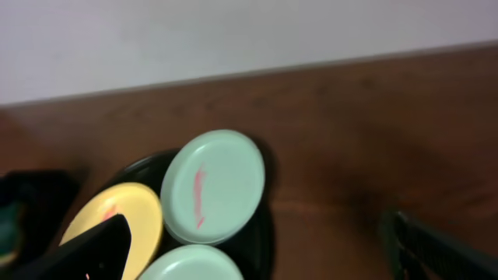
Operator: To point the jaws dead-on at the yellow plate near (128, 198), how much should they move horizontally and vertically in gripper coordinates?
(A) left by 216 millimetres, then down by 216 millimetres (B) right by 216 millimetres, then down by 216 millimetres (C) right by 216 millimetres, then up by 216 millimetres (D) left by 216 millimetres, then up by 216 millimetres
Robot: A
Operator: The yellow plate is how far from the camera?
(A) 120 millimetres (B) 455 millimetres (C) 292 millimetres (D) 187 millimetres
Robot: B
